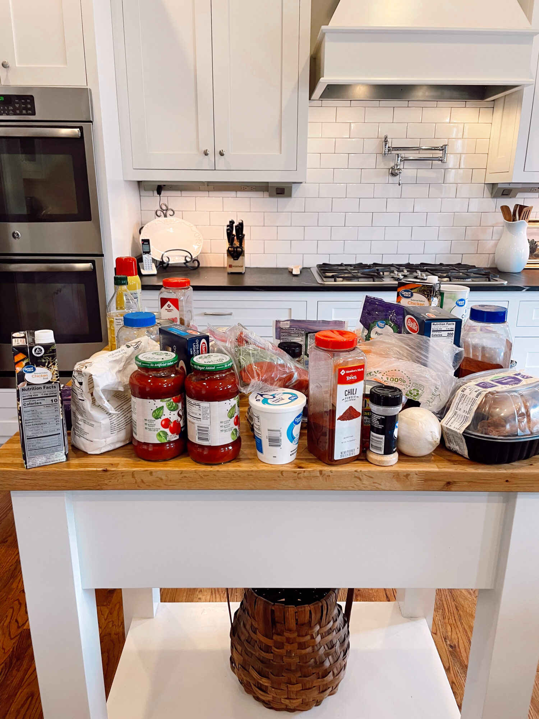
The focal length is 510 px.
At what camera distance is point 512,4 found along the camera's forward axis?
2480 millimetres

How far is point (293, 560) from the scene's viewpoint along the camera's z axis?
0.98 metres

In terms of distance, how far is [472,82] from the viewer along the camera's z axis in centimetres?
249

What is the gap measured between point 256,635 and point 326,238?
2.47 metres

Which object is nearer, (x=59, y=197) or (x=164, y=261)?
(x=59, y=197)

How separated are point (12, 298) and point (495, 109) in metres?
2.92

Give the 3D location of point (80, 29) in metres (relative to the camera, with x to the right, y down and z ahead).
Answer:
(-0.85, -1.49, 2.31)

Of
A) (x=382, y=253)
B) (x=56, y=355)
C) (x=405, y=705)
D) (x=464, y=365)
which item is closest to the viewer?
(x=56, y=355)

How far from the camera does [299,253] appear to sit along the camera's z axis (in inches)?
128

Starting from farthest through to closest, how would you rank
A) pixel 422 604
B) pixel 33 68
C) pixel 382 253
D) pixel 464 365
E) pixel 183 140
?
1. pixel 382 253
2. pixel 183 140
3. pixel 33 68
4. pixel 422 604
5. pixel 464 365

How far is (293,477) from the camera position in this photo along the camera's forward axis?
2.93 ft

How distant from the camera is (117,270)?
1.32 m

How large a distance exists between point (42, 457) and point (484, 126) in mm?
3178

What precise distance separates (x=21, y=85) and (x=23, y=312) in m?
1.06

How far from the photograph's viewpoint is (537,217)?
3238 mm

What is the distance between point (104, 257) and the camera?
2547 mm

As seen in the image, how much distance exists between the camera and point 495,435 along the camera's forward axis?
2.91ft

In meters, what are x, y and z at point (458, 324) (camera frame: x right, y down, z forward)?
(0.39, -0.07, 1.05)

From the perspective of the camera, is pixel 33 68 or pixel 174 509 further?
pixel 33 68

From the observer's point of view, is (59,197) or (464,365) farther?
(59,197)

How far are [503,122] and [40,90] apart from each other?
2.46 metres

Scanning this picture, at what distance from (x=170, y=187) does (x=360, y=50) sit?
131cm

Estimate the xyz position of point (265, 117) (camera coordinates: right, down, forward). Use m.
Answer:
(-0.02, -1.29, 2.73)
